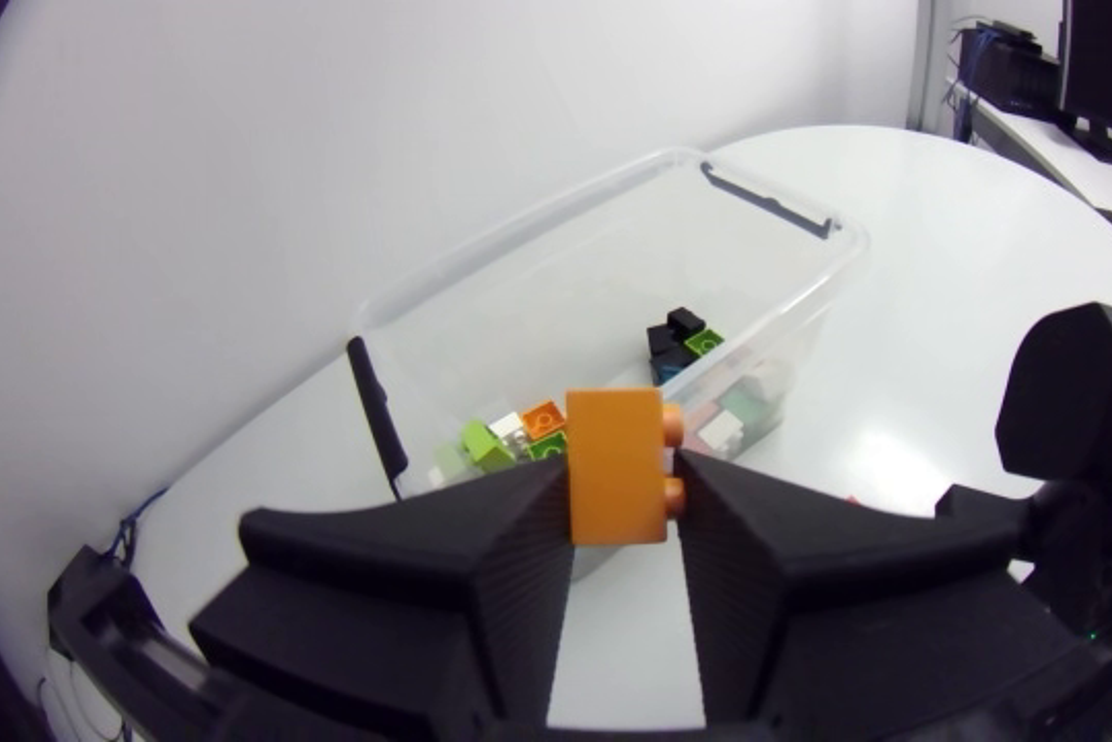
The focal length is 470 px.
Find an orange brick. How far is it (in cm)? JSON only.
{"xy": [616, 464], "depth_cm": 9.3}
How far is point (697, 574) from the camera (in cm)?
8.2
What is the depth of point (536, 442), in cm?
35.2
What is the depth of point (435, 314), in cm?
29.5
